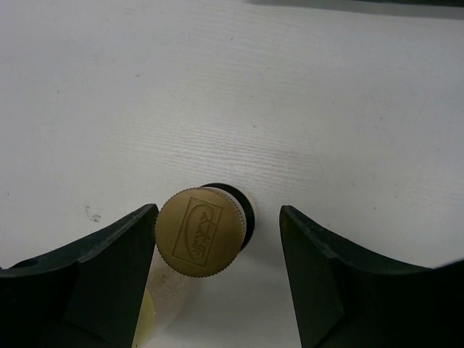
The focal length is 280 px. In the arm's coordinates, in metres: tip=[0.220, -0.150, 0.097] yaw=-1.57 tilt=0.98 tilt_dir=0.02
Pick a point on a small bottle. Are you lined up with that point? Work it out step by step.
Small bottle: pixel (222, 219)
Where the gripper would land if lowered vertically: (218, 210)
Gap right in the picture: about 0.005 m
Gap up in the picture: about -0.002 m
Picture right, in the arm's axes = (cos(yaw), sin(yaw)) = (cos(-1.57), sin(-1.57)) = (0.001, -1.000)
Picture up, in the arm's axes = (-sin(yaw), cos(yaw)) = (1.000, 0.001)
Move = gap right * picture right + gap up * picture up = 0.005 * (0.001, -1.000) + (-0.002) * (1.000, 0.001) = (-0.002, -0.005) m
Target = tip + move = (0.220, -0.150) + (-0.002, -0.005) = (0.218, -0.155) m
Distance to move = sqrt((-0.002)^2 + (-0.005)^2) = 0.005 m
Lined up (within 0.02 m)? 0.005 < 0.02, so yes
